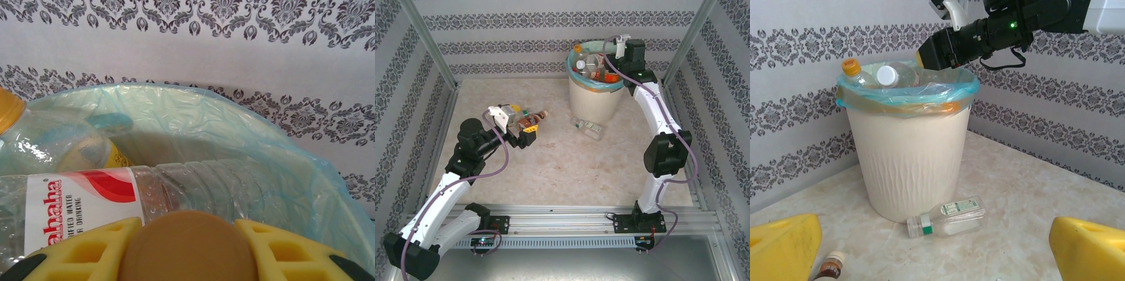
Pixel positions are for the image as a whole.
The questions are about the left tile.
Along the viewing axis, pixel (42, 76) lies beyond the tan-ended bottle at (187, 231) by 27 cm.
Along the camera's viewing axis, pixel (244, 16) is 23 cm out.
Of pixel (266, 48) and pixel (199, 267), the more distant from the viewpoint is pixel (266, 48).
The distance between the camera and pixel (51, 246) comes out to 7 cm.
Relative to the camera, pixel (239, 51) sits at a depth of 26 cm.
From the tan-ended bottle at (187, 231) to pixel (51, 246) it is 4 cm.
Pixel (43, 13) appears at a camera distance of 27 cm.
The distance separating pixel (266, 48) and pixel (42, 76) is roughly 31 cm.
